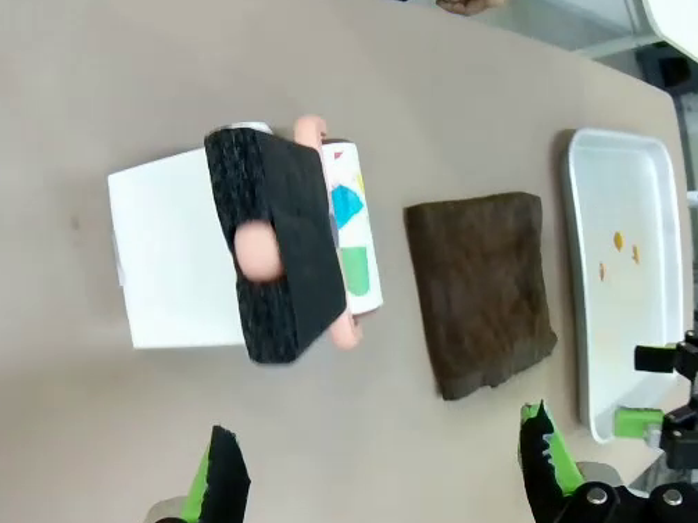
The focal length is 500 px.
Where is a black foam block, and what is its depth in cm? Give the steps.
Pixel: (268, 178)
Edges: (258, 132), (300, 354)
Apparent span = sqrt((300 - 258)^2 + (354 - 132)^2) = 226 px
Actual span: about 7.7 cm
Distance = focal length * actual span / apparent span = 500 * 7.7 / 226 = 17.0 cm
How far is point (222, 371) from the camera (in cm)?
31.4
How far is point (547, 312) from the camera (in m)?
0.48
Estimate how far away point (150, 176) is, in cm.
25.6
